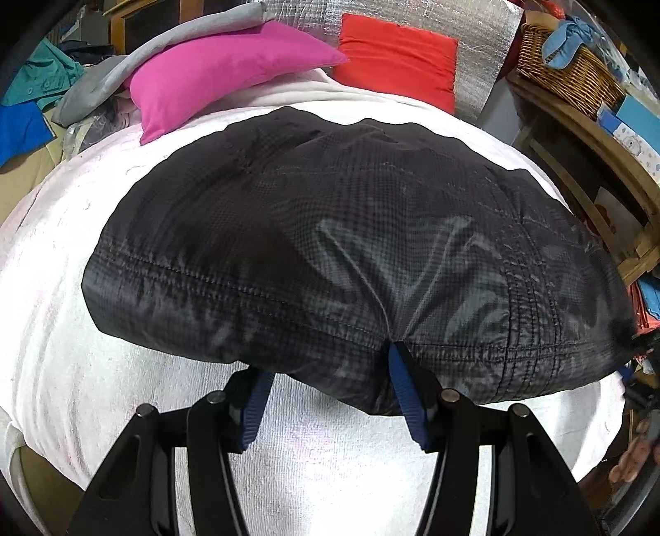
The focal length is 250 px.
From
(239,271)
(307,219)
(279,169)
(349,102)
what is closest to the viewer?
(239,271)

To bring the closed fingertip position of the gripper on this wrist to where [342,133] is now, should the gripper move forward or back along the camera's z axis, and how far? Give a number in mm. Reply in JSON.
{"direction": "forward", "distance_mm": 58}

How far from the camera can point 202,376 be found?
0.133 meters

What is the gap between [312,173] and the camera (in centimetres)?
15.2

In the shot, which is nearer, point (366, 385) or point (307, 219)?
point (366, 385)

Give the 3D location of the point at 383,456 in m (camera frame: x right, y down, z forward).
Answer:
(0.031, 0.102, 0.122)

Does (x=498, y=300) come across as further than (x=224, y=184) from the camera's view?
No

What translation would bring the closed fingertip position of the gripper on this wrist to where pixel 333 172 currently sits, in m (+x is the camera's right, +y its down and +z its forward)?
(0.003, -0.107, 0.022)

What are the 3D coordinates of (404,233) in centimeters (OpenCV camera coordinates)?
(4.0, -2.6, 12.9)

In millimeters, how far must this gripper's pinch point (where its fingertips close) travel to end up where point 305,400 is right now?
37

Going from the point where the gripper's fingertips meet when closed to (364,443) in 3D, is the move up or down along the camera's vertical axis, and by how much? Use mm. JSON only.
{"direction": "down", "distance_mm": 58}

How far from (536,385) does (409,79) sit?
0.798 m

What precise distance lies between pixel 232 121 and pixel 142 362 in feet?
1.173

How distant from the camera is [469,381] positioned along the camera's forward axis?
3.99 inches

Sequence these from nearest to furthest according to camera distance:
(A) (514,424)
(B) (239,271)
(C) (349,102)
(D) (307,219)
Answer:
(A) (514,424) → (B) (239,271) → (D) (307,219) → (C) (349,102)

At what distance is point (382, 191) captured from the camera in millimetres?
143

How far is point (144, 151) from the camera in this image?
25.4 cm

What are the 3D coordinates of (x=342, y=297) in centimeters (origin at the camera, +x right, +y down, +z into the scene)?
(0.6, 0.6, 10.8)

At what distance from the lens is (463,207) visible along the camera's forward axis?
5.75 inches

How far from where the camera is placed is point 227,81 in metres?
0.288

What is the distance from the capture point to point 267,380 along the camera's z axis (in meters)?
0.099

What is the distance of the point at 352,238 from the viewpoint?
0.120m

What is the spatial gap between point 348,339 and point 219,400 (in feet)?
0.185

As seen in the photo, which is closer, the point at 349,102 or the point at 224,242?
the point at 224,242

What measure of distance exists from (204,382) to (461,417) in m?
0.137

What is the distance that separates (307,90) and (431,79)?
0.442 m

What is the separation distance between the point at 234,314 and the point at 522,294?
0.150 meters
